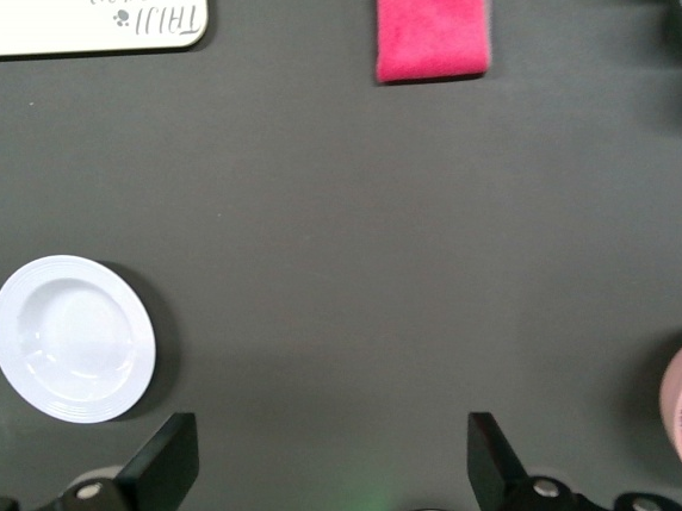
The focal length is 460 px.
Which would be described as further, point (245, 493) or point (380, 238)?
point (245, 493)

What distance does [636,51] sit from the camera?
0.48 metres

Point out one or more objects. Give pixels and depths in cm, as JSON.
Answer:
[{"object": "pale lavender-white plate", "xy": [73, 338], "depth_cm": 61.2}, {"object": "pink cloth", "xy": [434, 26], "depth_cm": 48.6}]

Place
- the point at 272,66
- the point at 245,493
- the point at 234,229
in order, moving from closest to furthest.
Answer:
the point at 272,66 < the point at 234,229 < the point at 245,493

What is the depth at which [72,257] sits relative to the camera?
56.9 cm

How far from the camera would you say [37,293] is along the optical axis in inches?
23.39

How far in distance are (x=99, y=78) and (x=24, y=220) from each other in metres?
0.21

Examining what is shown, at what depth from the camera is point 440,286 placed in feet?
1.78

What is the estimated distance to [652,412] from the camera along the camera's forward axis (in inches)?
20.73

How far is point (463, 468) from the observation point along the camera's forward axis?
56.4 cm

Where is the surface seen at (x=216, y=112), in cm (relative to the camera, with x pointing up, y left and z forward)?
(16.9, 14.7, 55.1)

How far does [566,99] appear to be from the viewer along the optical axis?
495mm

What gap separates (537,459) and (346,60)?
527 mm

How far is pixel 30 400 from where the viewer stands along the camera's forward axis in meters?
0.61

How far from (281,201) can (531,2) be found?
348 mm

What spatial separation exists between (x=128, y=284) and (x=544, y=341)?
0.52 meters

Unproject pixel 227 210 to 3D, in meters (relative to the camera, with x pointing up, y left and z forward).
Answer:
(0.055, 0.138, 0.566)

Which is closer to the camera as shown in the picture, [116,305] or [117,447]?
[116,305]
